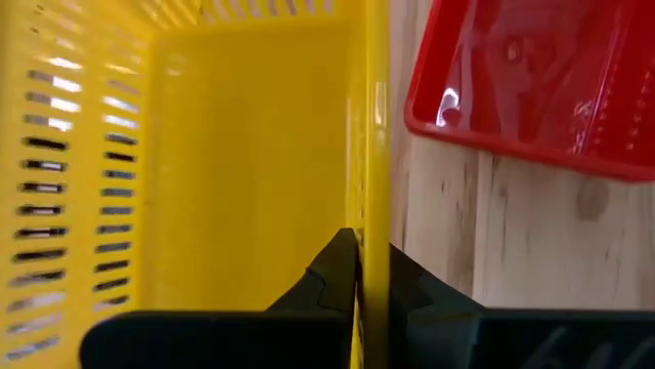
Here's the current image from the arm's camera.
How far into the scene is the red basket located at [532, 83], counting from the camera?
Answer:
21 centimeters.
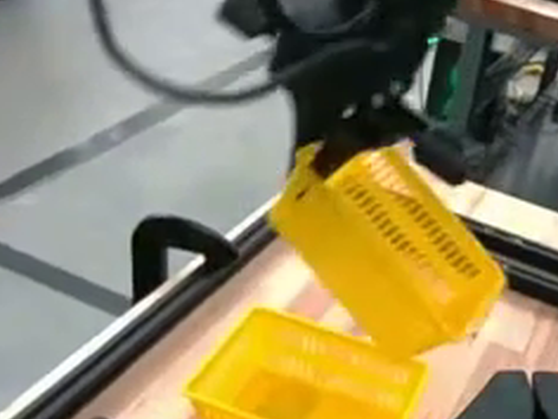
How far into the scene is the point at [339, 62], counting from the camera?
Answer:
44 centimeters.
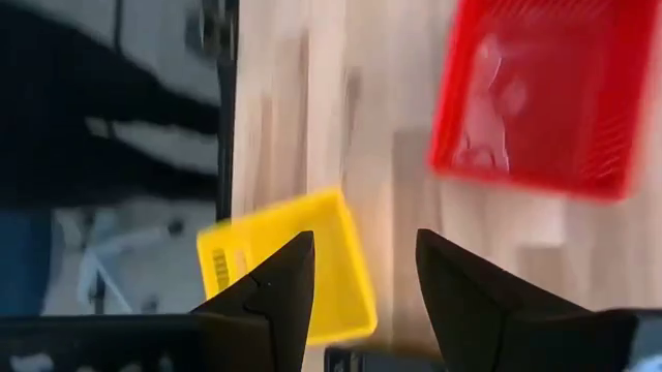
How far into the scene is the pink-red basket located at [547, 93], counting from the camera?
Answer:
27 centimeters.
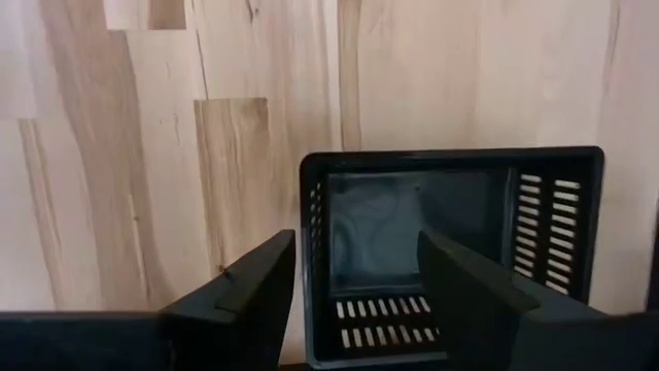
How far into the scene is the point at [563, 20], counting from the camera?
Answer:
22 centimeters.
